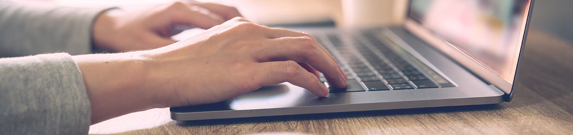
(1) If I'm looking through this camera, how far away is the laptop keyboard, in millimeters?
Solution: 378
